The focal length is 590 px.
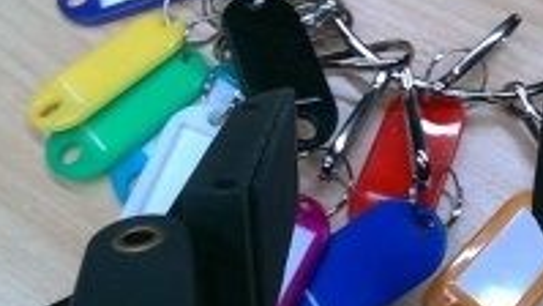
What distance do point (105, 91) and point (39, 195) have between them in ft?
0.100

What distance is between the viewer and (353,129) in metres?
0.150

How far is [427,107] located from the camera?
0.151 metres

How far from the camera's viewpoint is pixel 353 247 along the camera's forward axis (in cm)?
13.8

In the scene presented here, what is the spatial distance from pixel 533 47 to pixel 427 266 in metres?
0.077

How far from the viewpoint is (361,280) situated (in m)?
0.134

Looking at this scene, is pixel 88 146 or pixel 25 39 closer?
pixel 88 146

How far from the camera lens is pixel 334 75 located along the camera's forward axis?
166 mm

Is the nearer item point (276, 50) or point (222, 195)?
point (222, 195)

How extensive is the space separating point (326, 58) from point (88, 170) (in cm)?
6.7

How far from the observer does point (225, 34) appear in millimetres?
151

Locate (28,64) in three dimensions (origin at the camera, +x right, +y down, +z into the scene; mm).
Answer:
(-66, -25, 177)

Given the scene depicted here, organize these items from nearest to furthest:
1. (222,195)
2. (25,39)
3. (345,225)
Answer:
(222,195)
(345,225)
(25,39)

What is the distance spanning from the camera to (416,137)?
142 millimetres

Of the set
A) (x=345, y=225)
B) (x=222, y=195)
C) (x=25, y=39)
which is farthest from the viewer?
(x=25, y=39)

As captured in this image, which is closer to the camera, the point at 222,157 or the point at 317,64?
the point at 222,157

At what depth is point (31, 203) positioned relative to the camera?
0.160 metres

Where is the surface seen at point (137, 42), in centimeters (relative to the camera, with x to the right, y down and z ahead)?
(-3.6, -3.1, 16.9)

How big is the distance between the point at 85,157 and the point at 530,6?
0.439 feet

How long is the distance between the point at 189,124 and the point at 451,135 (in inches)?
2.63

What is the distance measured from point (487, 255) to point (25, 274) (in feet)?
0.363

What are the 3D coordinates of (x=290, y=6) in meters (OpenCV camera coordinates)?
(0.005, -0.039, 0.157)

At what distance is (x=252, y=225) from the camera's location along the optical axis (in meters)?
0.077
